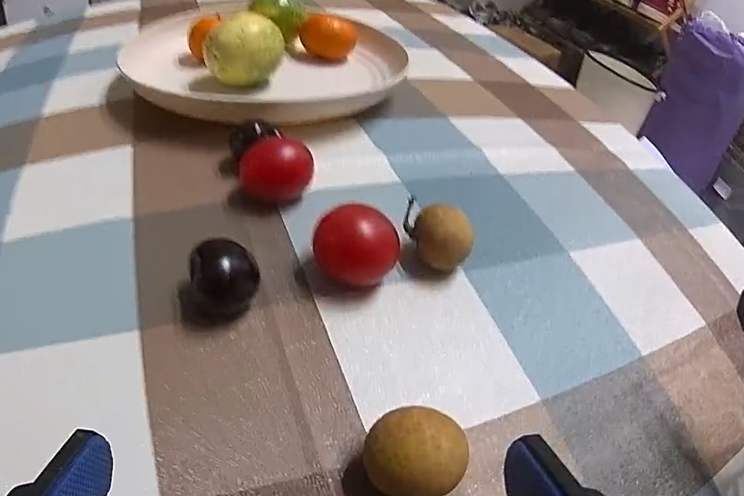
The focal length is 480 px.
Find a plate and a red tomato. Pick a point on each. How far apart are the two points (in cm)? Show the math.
Plate: pixel (173, 70), depth ~ 35.2 cm
Red tomato: pixel (357, 247), depth ~ 19.5 cm
Difference across the image ~ 21.5 cm
Depth difference = 35.2 - 19.5 = 15.7 cm
Straight-line distance = sqrt(difference across the image**2 + depth difference**2) = sqrt(21.5**2 + 15.7**2) = 26.6 cm
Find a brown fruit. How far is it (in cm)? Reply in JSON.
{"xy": [417, 453], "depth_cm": 13.6}
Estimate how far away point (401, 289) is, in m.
0.22
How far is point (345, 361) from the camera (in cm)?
18.8
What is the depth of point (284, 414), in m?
0.17
